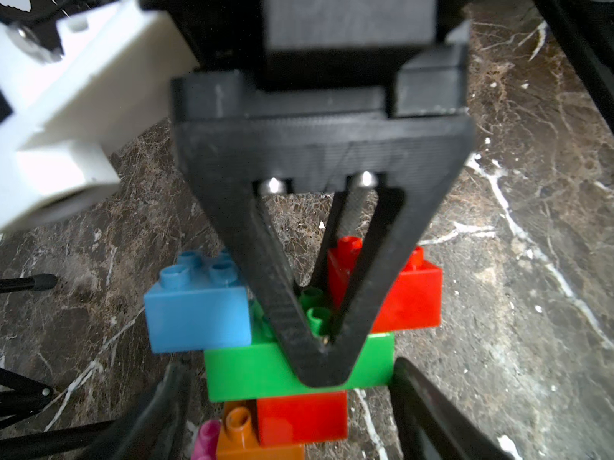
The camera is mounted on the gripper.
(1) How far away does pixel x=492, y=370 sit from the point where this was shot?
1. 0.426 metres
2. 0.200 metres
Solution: 2. 0.200 metres
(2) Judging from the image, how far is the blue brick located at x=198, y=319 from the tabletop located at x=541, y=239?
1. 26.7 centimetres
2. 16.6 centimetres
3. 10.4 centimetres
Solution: 1. 26.7 centimetres
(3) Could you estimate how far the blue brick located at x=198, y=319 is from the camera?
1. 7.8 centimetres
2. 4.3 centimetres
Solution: 1. 7.8 centimetres
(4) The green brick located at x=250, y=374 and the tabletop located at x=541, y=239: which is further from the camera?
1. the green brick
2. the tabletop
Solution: 2. the tabletop
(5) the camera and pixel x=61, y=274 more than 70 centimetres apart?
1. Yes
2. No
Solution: 2. No
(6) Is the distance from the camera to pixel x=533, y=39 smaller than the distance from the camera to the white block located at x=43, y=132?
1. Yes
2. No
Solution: 2. No
